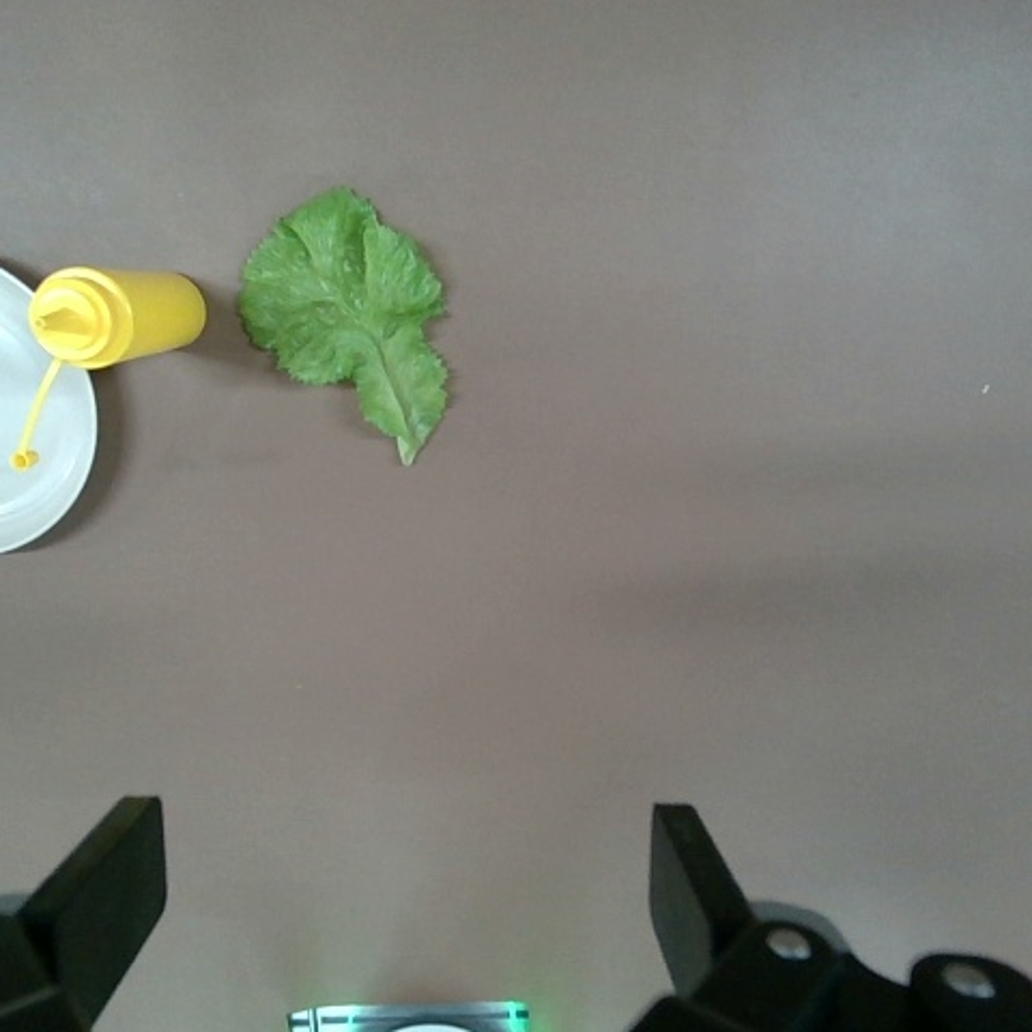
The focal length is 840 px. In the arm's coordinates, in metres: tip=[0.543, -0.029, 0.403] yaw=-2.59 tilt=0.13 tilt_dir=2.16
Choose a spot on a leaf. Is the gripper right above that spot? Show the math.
Leaf: pixel (342, 295)
Where the gripper would land: (443, 464)
Gap right in the picture ≈ -0.060 m
Gap up in the picture ≈ 0.111 m
Picture right, in the arm's axes = (cos(yaw), sin(yaw)) = (cos(-2.59), sin(-2.59)) = (-0.852, -0.524)
Picture up, in the arm's axes = (-sin(yaw), cos(yaw)) = (0.524, -0.852)
Move = gap right · picture right + gap up · picture up = -0.060 · (-0.852, -0.524) + 0.111 · (0.524, -0.852) = (0.109, -0.063) m
Goal = tip + move = (0.543, -0.029) + (0.109, -0.063) = (0.652, -0.092) m
Length of the move = √(0.109² + (-0.063)²) = 0.126 m
Lined up (within 0.02 m)? 0.126 ≥ 0.02, so no
